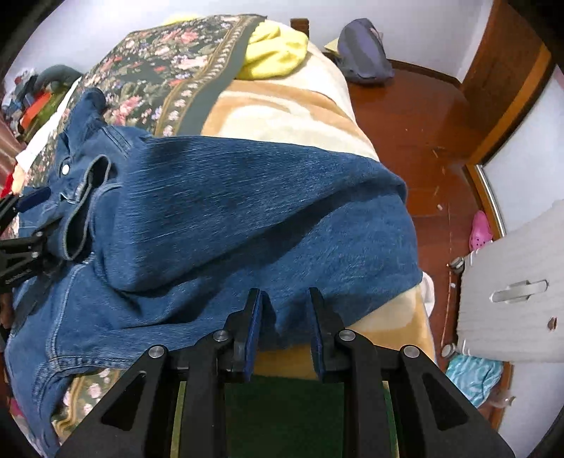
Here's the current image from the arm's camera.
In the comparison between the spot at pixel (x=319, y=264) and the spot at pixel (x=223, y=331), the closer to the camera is the spot at pixel (x=223, y=331).
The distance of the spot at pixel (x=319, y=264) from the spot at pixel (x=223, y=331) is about 6.7 cm.
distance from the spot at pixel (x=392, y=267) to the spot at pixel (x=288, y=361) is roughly 9.4 cm
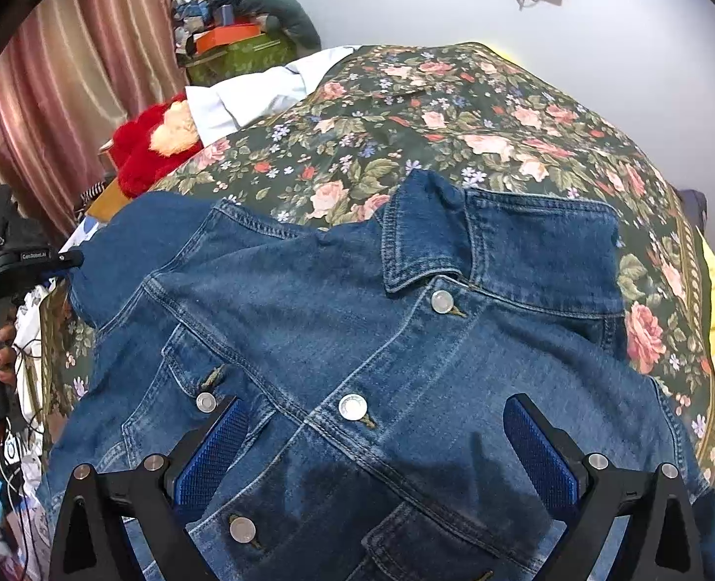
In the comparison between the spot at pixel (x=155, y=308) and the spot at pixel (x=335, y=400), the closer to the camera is the spot at pixel (x=335, y=400).
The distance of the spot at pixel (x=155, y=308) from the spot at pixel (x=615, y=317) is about 36.7 cm.
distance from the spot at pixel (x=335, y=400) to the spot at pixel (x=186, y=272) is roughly 18.6 cm
